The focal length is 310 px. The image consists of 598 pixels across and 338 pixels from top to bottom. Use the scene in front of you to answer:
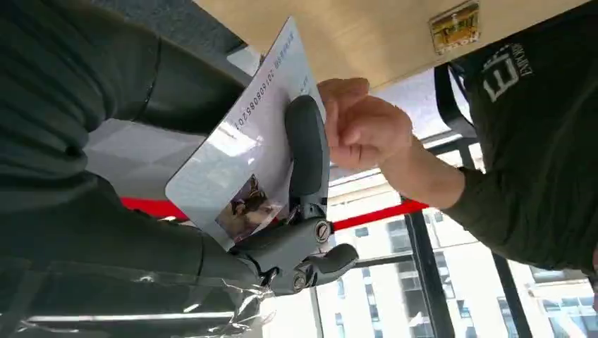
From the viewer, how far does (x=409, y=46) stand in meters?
0.42

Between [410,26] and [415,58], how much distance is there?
0.08 meters

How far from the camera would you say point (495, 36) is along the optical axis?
429mm

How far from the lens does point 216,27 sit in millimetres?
1340

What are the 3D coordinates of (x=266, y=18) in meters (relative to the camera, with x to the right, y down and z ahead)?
(-0.037, -0.170, 0.338)

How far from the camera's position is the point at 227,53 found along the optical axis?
4.923 feet

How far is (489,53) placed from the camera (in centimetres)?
73.9

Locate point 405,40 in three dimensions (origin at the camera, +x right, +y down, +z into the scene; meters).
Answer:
(0.143, -0.178, 0.411)

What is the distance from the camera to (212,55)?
1497 millimetres

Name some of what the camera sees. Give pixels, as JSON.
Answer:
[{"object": "card", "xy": [240, 162]}]

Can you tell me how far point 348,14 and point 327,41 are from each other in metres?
0.05

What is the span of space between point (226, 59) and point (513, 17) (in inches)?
53.76

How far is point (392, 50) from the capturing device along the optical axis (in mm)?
427

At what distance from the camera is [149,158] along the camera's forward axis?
242.3 centimetres

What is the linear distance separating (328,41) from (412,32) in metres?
0.11
